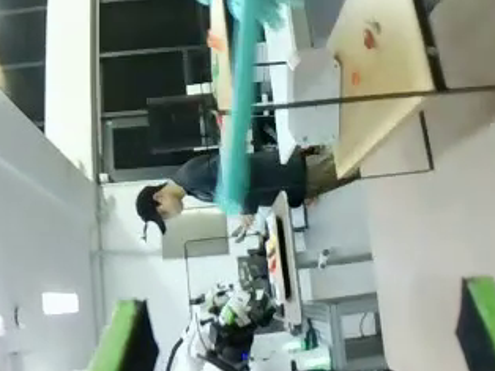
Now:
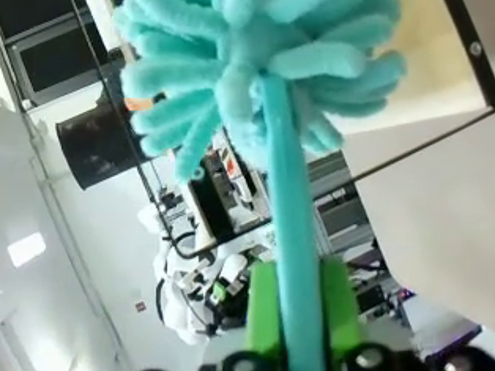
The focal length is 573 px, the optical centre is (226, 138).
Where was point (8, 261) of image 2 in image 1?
[39, 305]
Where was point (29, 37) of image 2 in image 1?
[125, 117]
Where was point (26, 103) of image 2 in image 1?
[103, 176]
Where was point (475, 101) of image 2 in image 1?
[428, 85]
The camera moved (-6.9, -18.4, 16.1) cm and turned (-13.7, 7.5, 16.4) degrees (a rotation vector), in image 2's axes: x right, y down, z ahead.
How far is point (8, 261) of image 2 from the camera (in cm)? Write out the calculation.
Same point in image 1: (39, 305)
Lens distortion: too large to triangulate
Depth ≈ 425.7 cm
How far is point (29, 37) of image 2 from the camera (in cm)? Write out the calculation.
Same point in image 1: (125, 117)
Lens distortion: too large to triangulate
Depth ≈ 620.9 cm
